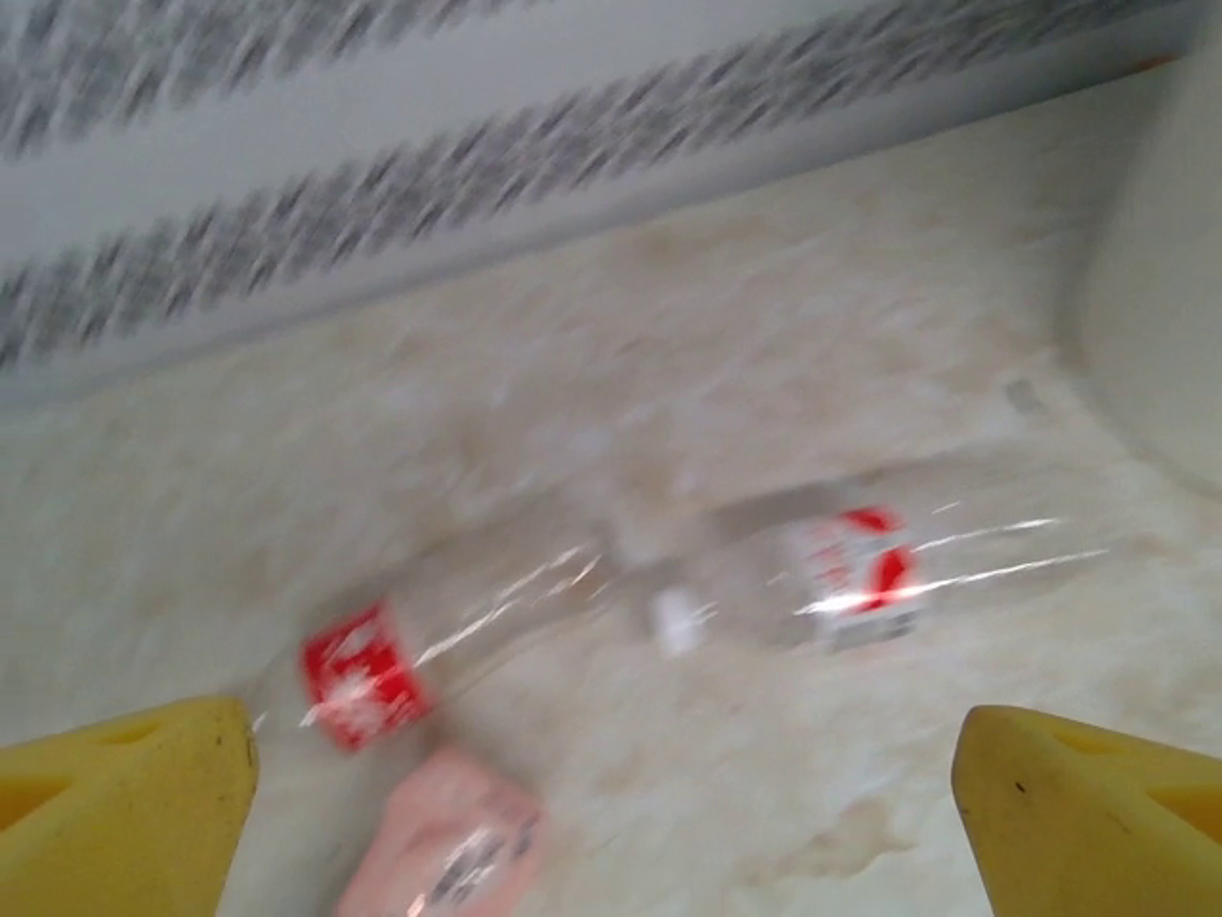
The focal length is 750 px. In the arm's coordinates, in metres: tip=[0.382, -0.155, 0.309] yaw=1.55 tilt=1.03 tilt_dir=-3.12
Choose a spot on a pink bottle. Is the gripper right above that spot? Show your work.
Pink bottle: at (455, 845)
Where the gripper would land: (655, 888)
Offset right in the picture ≈ -0.079 m
Offset up in the picture ≈ 0.012 m
Picture right, in the arm's axes = (cos(yaw), sin(yaw)) = (cos(1.55), sin(1.55)) = (0.021, 1.000)
Picture up, in the arm's axes = (-sin(yaw), cos(yaw)) = (-1.000, 0.021)
Move = offset right × picture right + offset up × picture up = -0.079 × (0.021, 1.000) + 0.012 × (-1.000, 0.021) = (-0.014, -0.079) m
New position = tip + move = (0.382, -0.155) + (-0.014, -0.079) = (0.368, -0.234) m
Distance to move = √((-0.014)² + (-0.079)²) = 0.080 m
Lined up (within 0.02 m)? 0.080 ≥ 0.02, so no
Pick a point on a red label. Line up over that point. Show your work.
Red label: at (367, 692)
Where the gripper would land: (655, 888)
Offset right in the picture ≈ -0.129 m
Offset up in the picture ≈ 0.076 m
Picture right, in the arm's axes = (cos(yaw), sin(yaw)) = (cos(1.55), sin(1.55)) = (0.021, 1.000)
Picture up, in the arm's axes = (-sin(yaw), cos(yaw)) = (-1.000, 0.021)
Move = offset right × picture right + offset up × picture up = -0.129 × (0.021, 1.000) + 0.076 × (-1.000, 0.021) = (-0.079, -0.127) m
New position = tip + move = (0.382, -0.155) + (-0.079, -0.127) = (0.303, -0.282) m
Distance to move = √((-0.079)² + (-0.127)²) = 0.150 m
Already lined up (within 0.02 m)? 0.150 ≥ 0.02, so no
